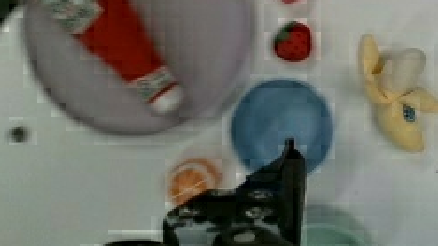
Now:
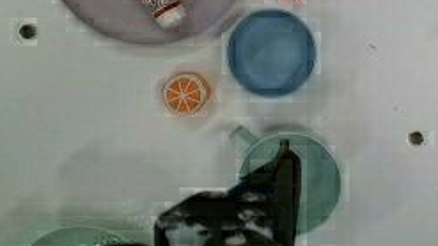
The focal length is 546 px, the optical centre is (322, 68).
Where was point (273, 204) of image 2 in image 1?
on the gripper
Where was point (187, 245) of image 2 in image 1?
on the gripper
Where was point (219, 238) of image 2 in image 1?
on the gripper
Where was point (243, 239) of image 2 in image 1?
on the gripper
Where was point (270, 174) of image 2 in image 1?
on the gripper
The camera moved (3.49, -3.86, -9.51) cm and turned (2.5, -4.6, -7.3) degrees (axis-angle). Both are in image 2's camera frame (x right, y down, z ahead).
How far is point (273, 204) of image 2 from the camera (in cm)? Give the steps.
Same point in image 1: it moves with the camera, so can't triangulate
Depth ≈ 11.7 cm
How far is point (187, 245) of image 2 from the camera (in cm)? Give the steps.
Same point in image 1: it moves with the camera, so can't triangulate
Depth ≈ 10.0 cm
